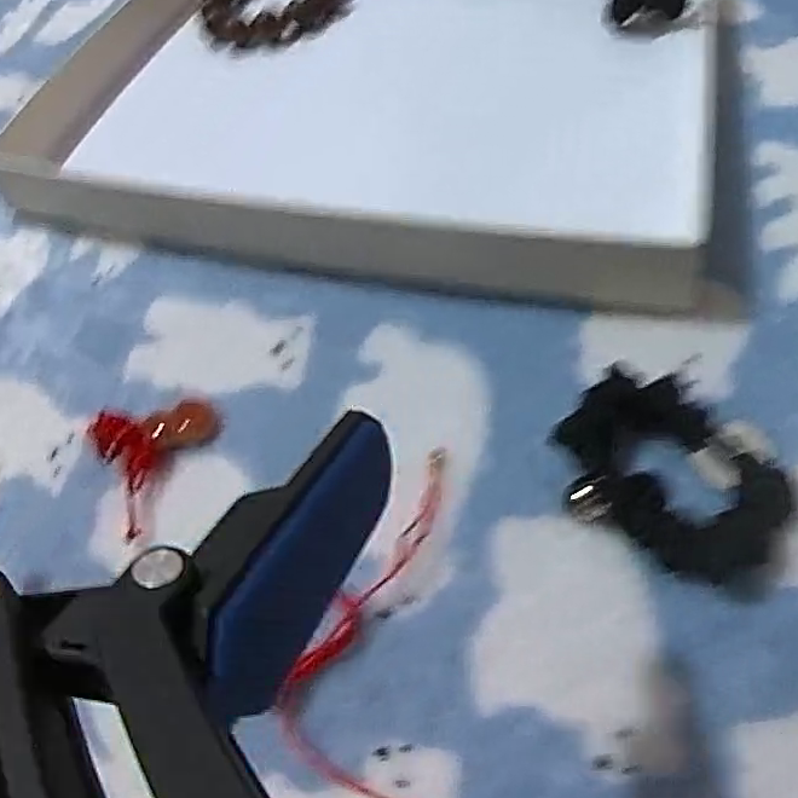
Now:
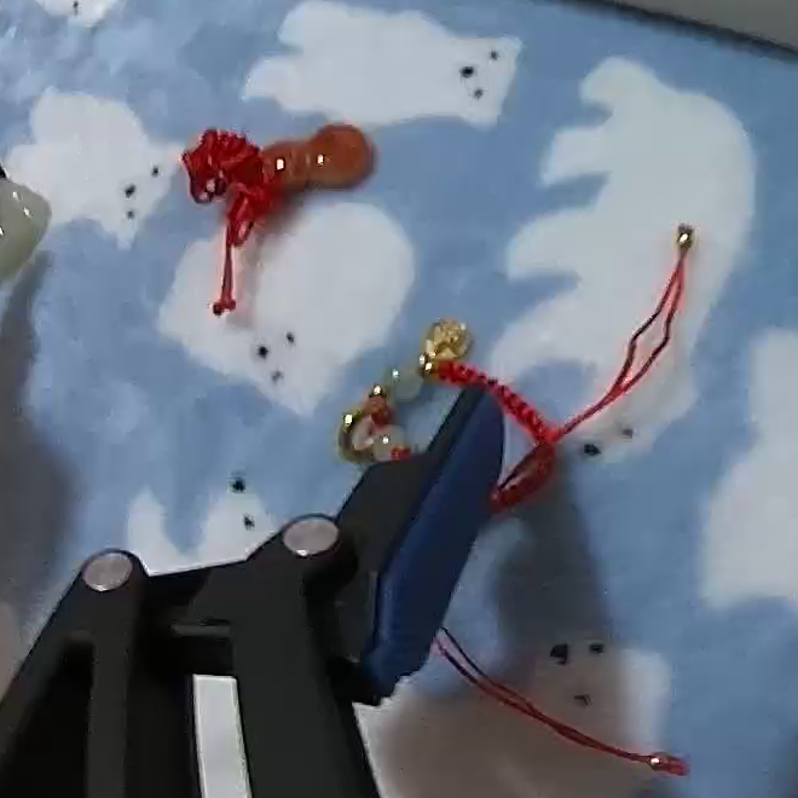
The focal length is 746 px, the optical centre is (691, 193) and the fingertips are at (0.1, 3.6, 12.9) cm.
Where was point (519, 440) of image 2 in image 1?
[335, 610]
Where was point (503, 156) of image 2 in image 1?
[307, 410]
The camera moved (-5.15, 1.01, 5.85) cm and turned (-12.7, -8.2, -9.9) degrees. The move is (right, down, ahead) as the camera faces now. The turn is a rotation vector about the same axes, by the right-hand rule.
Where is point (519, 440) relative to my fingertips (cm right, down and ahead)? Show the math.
Same point in image 1: (335, 610)
Lens distortion: too large to triangulate
Depth by eye ≈ 13.5 cm
Right of the camera ≈ -3.3 cm
Down from the camera ≈ 4.7 cm
From the fingertips = (right, down, depth) − fingertips = (-3.3, 4.7, 13.5) − (0.1, 3.6, 12.9) = (-3.4, 1.1, 0.6) cm
Would closing now pinch that exact spot? maybe
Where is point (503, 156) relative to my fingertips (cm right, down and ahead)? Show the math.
Same point in image 1: (307, 410)
Lens distortion: too large to triangulate
Depth by eye ≈ 17.1 cm
Right of the camera = (x − centre x) × depth / focal length = (503 − 691) × 17.1 / 746 = -4.3 cm
Down from the camera = (y − centre y) × depth / focal length = (156 − 193) × 17.1 / 746 = -0.8 cm
From the fingertips = (right, down, depth) − fingertips = (-4.3, -0.8, 17.1) − (0.1, 3.6, 12.9) = (-4.4, -4.4, 4.2) cm
Would closing now pinch that exact spot? no
